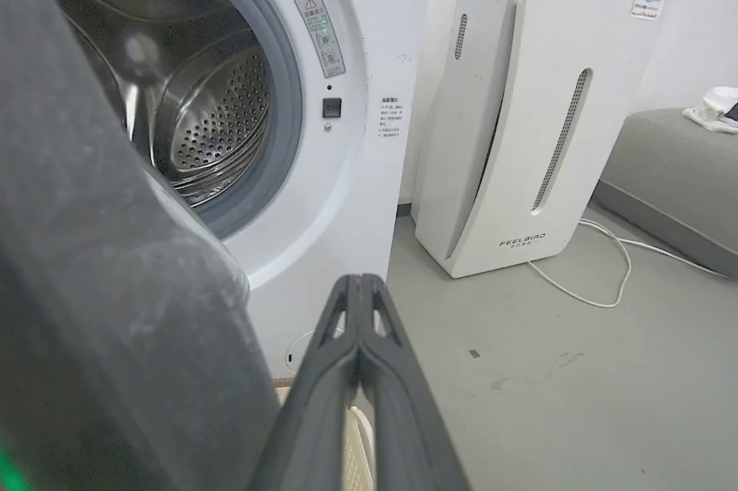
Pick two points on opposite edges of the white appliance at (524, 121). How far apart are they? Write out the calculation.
Real size ≈ 41.0 cm
Edges: (435, 100), (613, 142)
Size in pixels = √((613 - 435)² + (142 - 100)²) = 183 px
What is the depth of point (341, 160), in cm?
49.5
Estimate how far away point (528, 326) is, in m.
0.882
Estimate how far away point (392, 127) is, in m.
0.477
